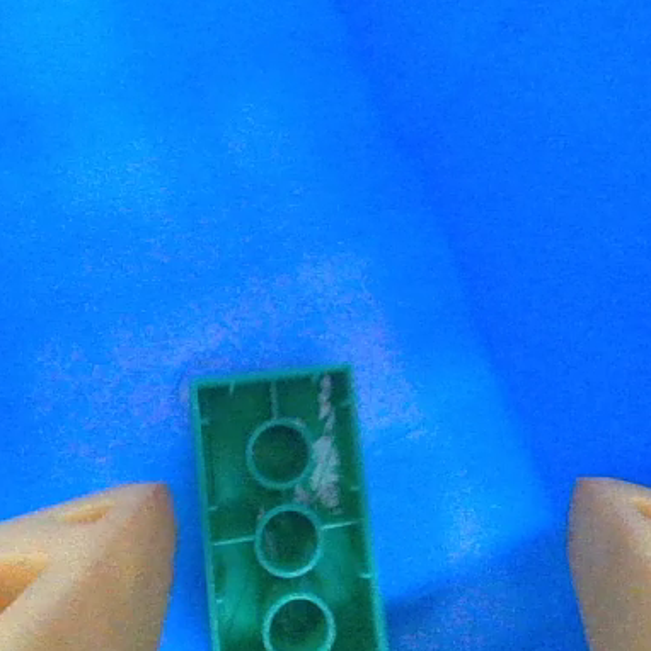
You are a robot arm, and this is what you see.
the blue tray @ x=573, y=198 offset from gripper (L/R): 0.032 m right.
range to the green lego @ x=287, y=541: 0.126 m.
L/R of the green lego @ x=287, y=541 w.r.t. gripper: Left.
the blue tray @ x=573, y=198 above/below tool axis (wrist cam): 0.036 m up.
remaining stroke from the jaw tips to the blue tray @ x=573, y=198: 0.030 m.
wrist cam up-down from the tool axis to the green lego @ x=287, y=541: 0.029 m down.
